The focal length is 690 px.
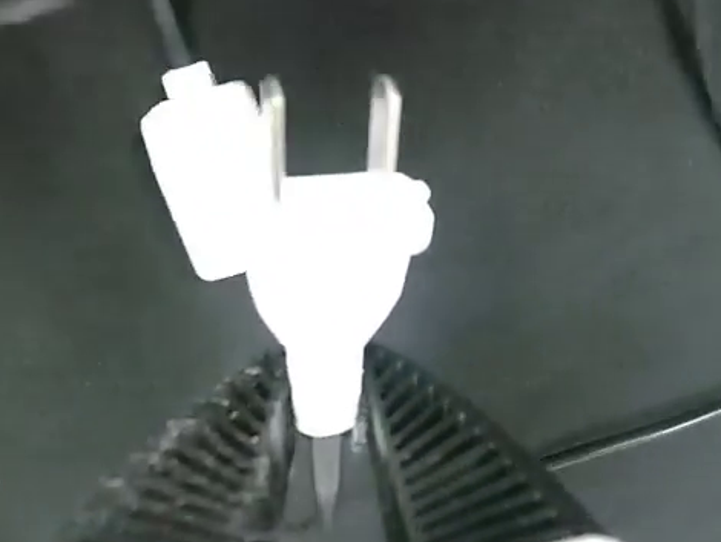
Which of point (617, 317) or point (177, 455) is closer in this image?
point (177, 455)

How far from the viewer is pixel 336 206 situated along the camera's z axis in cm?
10.5

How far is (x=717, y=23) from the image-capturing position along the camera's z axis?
20.1 centimetres

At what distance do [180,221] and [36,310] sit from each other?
6.1 cm

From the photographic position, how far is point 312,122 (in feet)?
0.666

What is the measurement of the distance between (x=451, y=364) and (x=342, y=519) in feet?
0.248

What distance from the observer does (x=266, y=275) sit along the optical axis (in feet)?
0.363

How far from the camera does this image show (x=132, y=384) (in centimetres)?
23.3

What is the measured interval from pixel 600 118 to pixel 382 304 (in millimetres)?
129

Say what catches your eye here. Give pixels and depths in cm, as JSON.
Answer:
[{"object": "white two-prong plug", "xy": [339, 247], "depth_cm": 10.6}, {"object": "white outlet socket", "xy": [210, 185], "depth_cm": 19.1}]

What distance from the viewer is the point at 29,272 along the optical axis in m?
0.215

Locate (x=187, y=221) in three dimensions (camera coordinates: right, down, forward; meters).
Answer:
(-0.048, -0.014, 0.195)

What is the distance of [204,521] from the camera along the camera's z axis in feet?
0.291

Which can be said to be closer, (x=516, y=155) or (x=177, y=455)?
(x=177, y=455)

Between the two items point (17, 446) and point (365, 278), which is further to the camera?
point (17, 446)

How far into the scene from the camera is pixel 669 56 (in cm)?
20.3

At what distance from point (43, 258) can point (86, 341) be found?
0.030 metres

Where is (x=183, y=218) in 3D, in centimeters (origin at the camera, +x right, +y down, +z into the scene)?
(-4.9, -1.4, 19.5)
